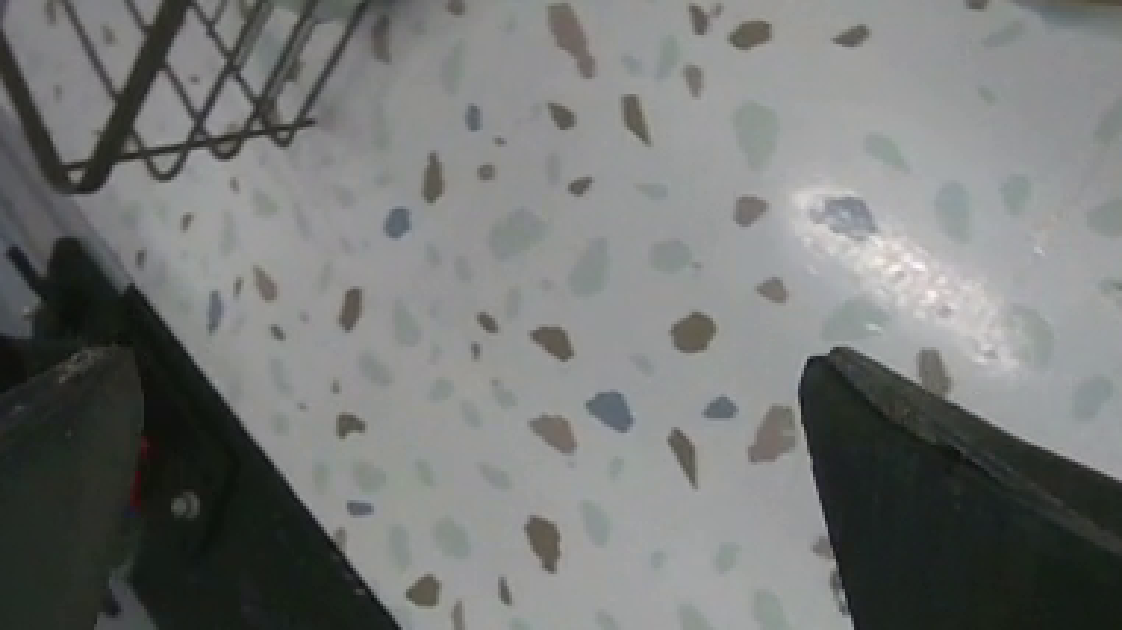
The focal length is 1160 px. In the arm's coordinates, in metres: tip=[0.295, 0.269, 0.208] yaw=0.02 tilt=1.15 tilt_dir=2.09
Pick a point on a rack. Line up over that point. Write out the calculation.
Rack: at (228, 72)
Going straight down, the gripper lands at: (1046, 334)
Error right in the picture ~ -0.241 m
Error up in the picture ~ 0.087 m
Picture right, in the arm's axes = (cos(yaw), sin(yaw)) = (cos(0.02), sin(0.02)) = (1.000, 0.020)
Picture up, in the arm's axes = (-sin(yaw), cos(yaw)) = (-0.020, 1.000)
Move = error right * picture right + error up * picture up = -0.241 * (1.000, 0.020) + 0.087 * (-0.020, 1.000) = (-0.243, 0.082) m
Goal = tip + move = (0.295, 0.269) + (-0.243, 0.082) = (0.052, 0.351) m
Length of the move = sqrt((-0.243)**2 + 0.082**2) = 0.256 m
Lined up before moving (within 0.02 m)? 0.256 >= 0.02, so no
